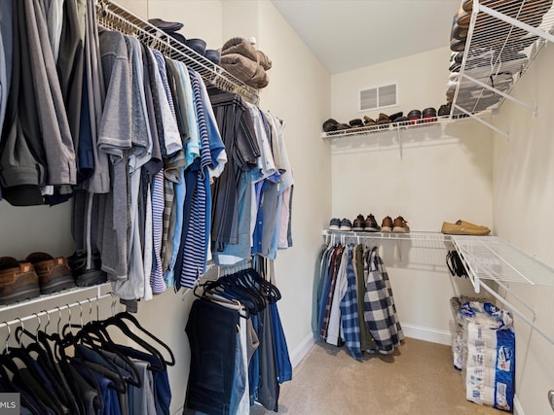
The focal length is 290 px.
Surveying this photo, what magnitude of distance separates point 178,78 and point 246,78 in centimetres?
67

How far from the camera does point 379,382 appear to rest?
2083 mm

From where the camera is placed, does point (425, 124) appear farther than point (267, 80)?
Yes

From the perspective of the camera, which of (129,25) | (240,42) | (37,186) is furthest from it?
(240,42)

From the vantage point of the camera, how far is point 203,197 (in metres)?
1.10

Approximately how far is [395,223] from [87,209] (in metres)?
2.41

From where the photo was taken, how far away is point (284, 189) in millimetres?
1657

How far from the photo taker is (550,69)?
127 cm

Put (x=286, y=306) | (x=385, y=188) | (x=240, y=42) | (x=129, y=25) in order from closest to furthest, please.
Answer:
1. (x=129, y=25)
2. (x=240, y=42)
3. (x=286, y=306)
4. (x=385, y=188)

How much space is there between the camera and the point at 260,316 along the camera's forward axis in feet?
5.22

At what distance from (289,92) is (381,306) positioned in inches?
74.1

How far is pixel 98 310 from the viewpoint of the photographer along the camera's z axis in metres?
1.16

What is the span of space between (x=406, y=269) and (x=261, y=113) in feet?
6.99

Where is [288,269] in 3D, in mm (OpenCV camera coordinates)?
(87, 488, 2274)

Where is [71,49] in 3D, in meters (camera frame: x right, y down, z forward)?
(-0.51, -0.40, 0.70)

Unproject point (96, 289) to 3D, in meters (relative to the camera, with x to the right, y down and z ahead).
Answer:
(-0.70, 0.32, 1.10)

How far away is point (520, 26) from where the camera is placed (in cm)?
97

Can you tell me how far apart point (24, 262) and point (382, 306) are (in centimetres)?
237

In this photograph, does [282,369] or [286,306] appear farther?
[286,306]

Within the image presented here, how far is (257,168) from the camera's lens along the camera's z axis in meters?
1.38

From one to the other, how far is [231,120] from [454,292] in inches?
98.7

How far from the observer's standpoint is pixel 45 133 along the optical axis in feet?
2.02

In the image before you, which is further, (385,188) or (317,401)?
(385,188)
